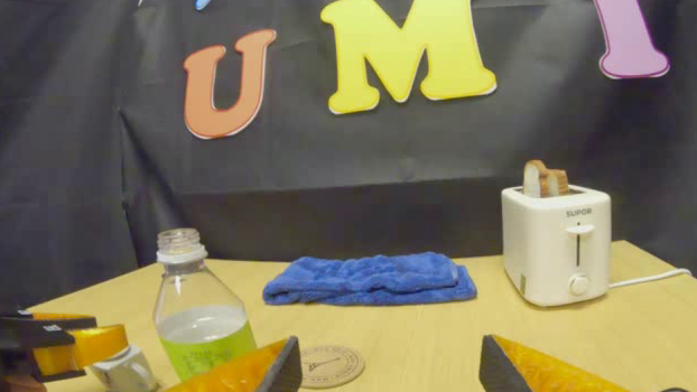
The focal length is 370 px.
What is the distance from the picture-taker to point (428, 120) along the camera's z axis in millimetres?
658

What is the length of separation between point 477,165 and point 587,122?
8.92 inches

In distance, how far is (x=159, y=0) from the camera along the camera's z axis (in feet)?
3.623

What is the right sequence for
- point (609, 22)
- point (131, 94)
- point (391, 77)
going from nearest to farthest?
point (609, 22) < point (391, 77) < point (131, 94)

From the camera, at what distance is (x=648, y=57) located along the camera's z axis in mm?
419

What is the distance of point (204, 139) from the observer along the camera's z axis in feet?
3.088

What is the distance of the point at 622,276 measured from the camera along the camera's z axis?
0.402 meters

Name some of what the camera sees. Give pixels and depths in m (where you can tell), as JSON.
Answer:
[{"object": "coaster", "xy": [332, 365], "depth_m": 0.335}, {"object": "bottle", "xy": [196, 311], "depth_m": 0.180}, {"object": "teapot", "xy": [129, 374]}]

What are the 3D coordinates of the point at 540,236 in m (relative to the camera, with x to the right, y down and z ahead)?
(0.229, 0.058, 0.384)

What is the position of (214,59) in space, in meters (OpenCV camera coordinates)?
(-0.405, -0.444, 0.933)

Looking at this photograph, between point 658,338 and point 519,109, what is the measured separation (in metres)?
0.490

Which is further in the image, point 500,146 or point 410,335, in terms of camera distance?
point 500,146

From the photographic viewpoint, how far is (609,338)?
0.273 metres

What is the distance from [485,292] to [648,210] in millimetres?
371

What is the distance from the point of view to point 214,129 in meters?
0.923

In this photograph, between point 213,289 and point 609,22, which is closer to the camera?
point 213,289

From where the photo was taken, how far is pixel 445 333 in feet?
1.254

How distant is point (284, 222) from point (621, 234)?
72.2 centimetres
